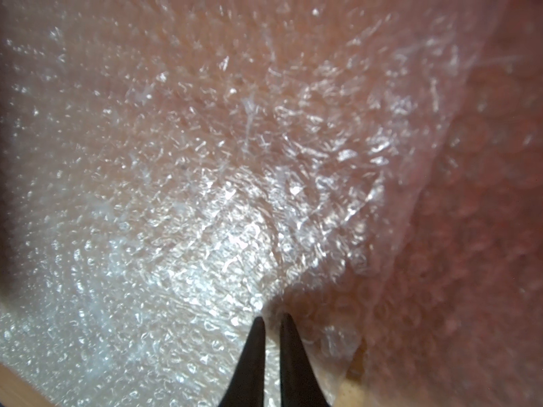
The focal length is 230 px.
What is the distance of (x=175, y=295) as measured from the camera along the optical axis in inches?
4.55

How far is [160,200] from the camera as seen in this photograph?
0.109 metres

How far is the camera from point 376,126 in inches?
2.86

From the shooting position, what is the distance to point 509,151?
2.48 inches

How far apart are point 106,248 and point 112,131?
5.9 cm

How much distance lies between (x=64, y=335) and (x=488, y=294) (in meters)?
0.228

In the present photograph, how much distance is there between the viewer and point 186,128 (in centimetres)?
9.7

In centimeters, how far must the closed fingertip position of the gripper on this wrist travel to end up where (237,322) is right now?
2.0

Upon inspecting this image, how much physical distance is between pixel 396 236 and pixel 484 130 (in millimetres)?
37

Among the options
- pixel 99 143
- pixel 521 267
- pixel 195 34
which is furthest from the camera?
pixel 99 143

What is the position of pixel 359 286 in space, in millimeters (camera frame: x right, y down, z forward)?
(32, 28, 84)

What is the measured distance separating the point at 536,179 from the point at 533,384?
0.196 feet

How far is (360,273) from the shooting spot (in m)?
0.083

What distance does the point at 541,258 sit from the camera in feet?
0.214

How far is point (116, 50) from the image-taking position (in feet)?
0.336

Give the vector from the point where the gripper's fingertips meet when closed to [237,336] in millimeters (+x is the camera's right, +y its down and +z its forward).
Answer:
(-17, 9, 11)

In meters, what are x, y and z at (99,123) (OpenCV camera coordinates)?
(-0.085, -0.037, 0.113)

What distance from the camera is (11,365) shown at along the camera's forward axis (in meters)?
0.188

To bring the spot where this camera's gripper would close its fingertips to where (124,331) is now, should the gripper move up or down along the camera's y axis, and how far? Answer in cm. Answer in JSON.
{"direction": "down", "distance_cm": 2.0}

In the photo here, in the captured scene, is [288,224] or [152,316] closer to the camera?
[288,224]

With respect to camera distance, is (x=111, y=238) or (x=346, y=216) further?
(x=111, y=238)

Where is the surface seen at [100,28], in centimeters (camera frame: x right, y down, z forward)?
(-7.8, -7.5, 10.3)

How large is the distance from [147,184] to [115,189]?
0.022 metres

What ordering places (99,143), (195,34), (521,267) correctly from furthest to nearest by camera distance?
1. (99,143)
2. (195,34)
3. (521,267)

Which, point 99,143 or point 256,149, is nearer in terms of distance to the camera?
point 256,149

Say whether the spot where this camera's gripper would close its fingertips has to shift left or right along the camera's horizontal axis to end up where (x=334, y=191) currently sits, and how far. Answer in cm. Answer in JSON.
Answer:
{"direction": "right", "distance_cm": 2.1}

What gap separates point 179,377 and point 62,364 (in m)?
0.102
